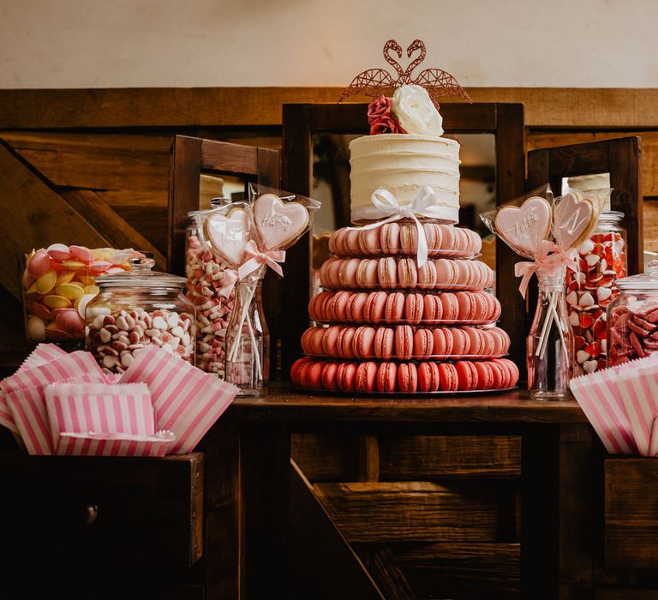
Along the camera's viewing axis, point 608,123 is 1.97 meters out.
In this image, the depth of the macaron tower is roughly 1.46 meters.
Point 161,513 sits 1.31 meters from the camera.
Of the white frosted cake at pixel 404,157 and point 490,94, the one farther from the camera is point 490,94.
The depth of the wire cake topper at pixel 405,77 is 1.67 meters.
Measured from the camera, the glass vase at pixel 549,341 is 1.46 meters away.
The z-distance from the camera to the glass jar with lid at pixel 207,294 is 1.57 meters.
